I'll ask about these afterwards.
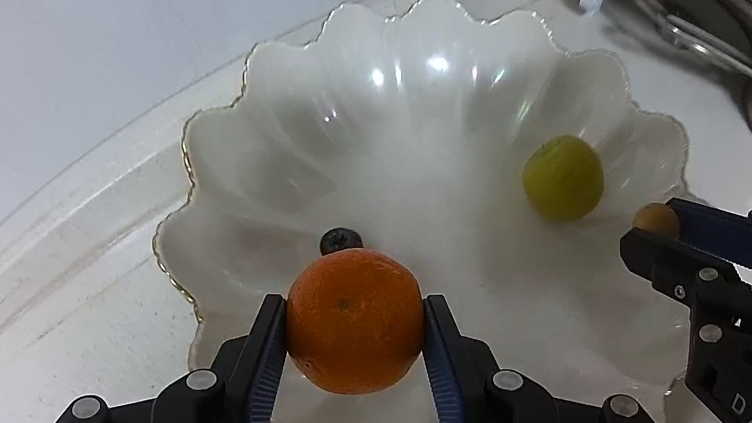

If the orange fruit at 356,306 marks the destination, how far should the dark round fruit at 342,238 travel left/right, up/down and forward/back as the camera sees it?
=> 0.7 centimetres right, 0.9 centimetres down and 10.6 centimetres back
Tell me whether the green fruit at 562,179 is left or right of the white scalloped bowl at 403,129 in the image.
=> right
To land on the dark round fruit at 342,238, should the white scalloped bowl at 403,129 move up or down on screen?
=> down
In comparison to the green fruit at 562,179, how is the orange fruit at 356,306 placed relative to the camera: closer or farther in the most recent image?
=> closer
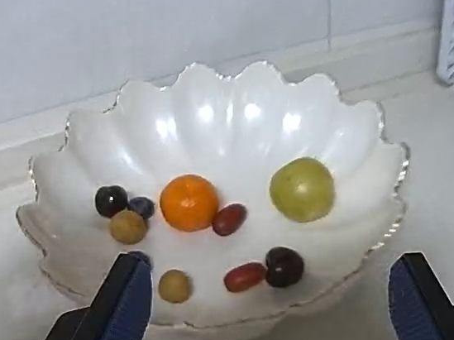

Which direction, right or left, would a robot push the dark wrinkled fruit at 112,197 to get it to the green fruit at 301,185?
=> right
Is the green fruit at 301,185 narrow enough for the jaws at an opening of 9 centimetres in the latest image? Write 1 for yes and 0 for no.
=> 1
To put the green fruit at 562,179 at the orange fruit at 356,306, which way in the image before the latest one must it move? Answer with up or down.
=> down
